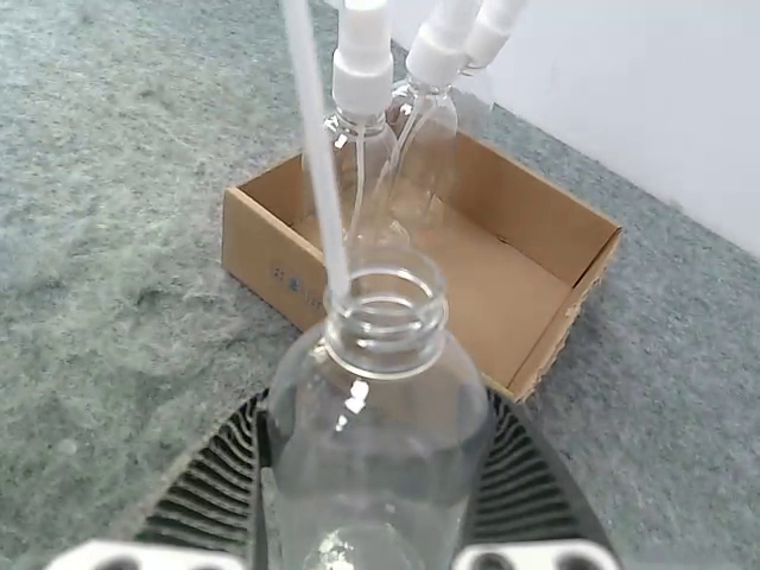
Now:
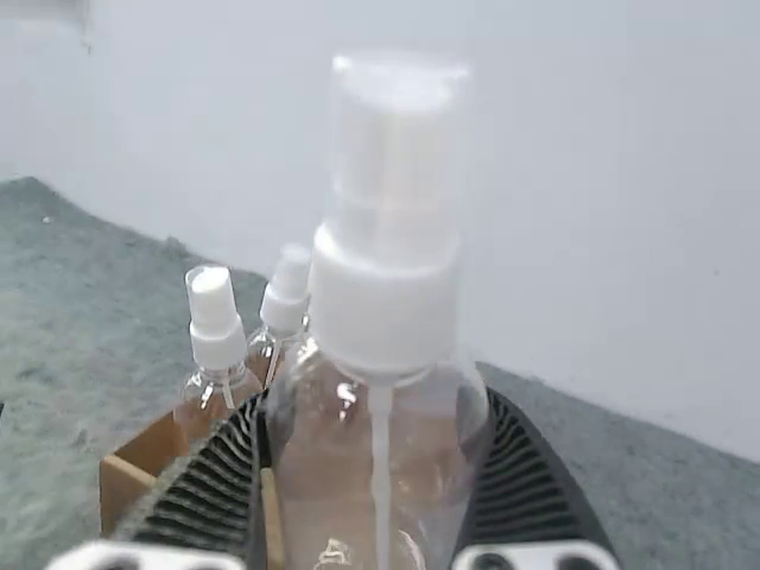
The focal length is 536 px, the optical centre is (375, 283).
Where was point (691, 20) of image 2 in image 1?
out of view
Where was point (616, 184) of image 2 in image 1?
out of view
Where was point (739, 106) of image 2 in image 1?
out of view
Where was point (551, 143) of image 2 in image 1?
out of view
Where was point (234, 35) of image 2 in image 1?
out of view
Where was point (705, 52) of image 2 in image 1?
out of view
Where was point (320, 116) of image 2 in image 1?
out of view
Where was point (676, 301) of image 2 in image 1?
out of view
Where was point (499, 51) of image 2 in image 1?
out of view
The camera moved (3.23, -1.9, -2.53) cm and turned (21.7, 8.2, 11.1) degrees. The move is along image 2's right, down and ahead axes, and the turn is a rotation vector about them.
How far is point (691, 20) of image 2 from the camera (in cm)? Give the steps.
Same point in image 1: out of view, so can't triangulate
Depth by eye ≈ 41.1 cm
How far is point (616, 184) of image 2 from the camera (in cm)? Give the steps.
Same point in image 1: out of view, so can't triangulate
Depth by eye ≈ 47.0 cm
